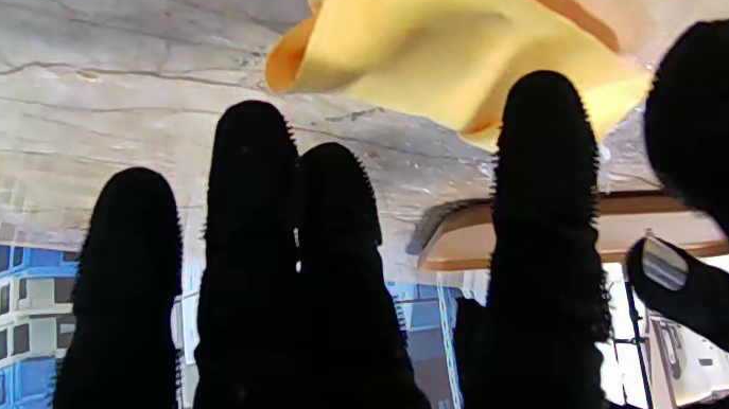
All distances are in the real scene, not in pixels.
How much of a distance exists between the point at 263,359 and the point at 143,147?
0.173m

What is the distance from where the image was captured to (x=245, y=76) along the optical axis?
18.2cm

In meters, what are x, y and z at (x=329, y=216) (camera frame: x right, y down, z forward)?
(-0.007, 0.002, 0.117)

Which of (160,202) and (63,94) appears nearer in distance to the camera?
(160,202)

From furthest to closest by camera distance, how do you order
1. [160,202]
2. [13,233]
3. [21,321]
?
[21,321] → [13,233] → [160,202]

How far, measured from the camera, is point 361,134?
0.773 ft

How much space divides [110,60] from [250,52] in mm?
42

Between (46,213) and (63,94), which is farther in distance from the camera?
(46,213)

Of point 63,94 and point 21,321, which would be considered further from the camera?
point 21,321

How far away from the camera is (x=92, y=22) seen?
0.148m

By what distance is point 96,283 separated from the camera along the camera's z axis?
0.342ft

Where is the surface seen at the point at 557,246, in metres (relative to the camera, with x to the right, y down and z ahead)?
(0.035, 0.007, 0.105)

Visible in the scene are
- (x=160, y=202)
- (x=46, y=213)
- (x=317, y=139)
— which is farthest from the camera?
(x=46, y=213)

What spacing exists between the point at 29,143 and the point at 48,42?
87mm

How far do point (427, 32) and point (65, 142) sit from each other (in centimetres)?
17.3

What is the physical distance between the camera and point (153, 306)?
0.342 feet

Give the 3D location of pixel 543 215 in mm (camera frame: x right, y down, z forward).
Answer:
(32, 2, 104)

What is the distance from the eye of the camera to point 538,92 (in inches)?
3.96

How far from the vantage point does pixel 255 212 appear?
105 millimetres

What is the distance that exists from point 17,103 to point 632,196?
1.097 ft

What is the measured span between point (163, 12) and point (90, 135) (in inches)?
3.81

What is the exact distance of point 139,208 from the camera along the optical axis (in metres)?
0.109

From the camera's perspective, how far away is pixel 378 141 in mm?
245
